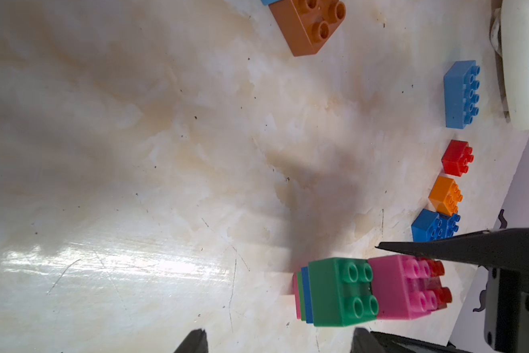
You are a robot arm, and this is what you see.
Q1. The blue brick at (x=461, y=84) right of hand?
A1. Yes.

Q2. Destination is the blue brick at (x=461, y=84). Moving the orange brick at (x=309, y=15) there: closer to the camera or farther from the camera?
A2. farther

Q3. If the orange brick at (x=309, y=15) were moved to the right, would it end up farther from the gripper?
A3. Yes.

